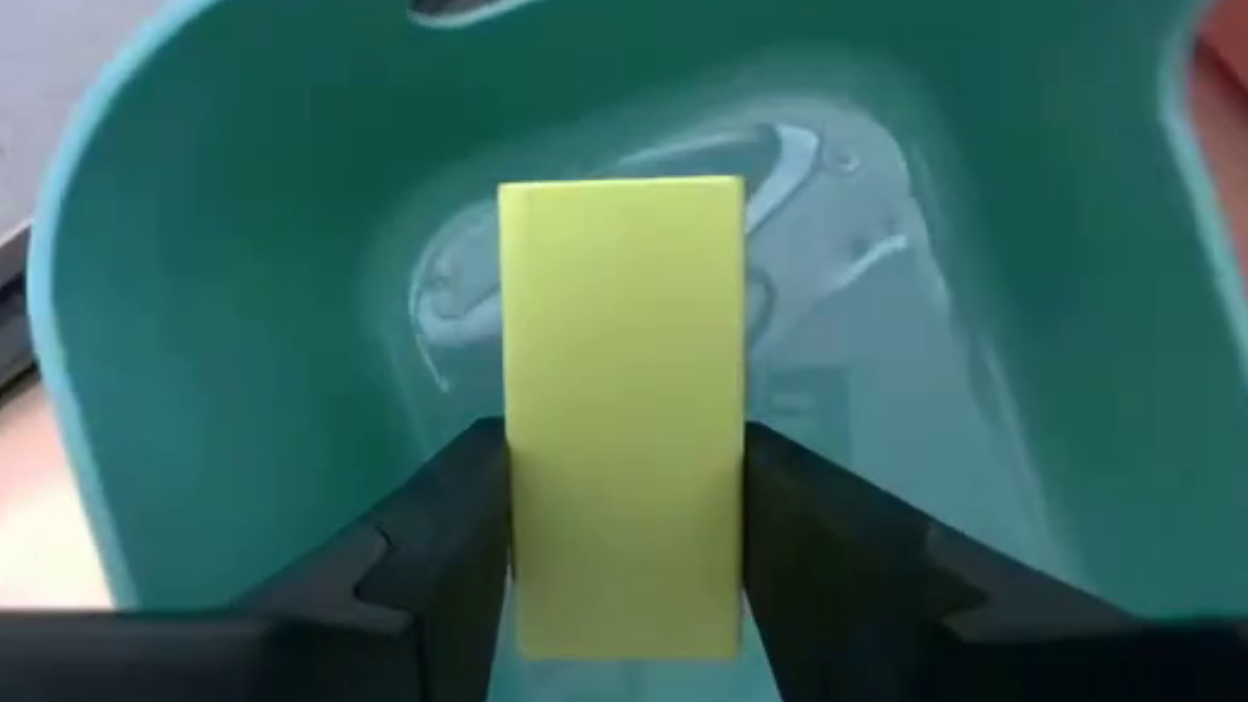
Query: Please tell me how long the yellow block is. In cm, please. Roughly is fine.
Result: 6
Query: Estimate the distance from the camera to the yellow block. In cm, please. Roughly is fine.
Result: 9
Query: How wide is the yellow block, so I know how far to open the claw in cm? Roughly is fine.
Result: 3
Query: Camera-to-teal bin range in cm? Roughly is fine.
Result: 15
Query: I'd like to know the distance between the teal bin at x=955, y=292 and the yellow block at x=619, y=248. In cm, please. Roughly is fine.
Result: 9
